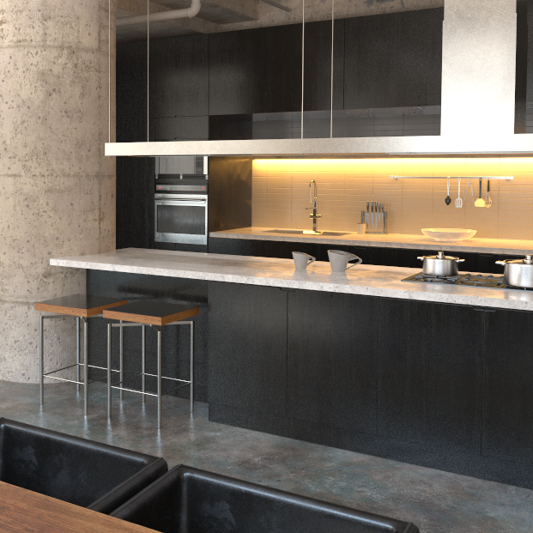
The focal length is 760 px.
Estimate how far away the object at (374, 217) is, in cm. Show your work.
Opposite edges: (374, 201), (374, 232)
Real size ≈ 32.7 cm
Size in pixels = 232 - 201 = 31 px
Distance from the camera = focal length * real size / size in pixels = 760 * 32.7 / 31 = 801.7 cm
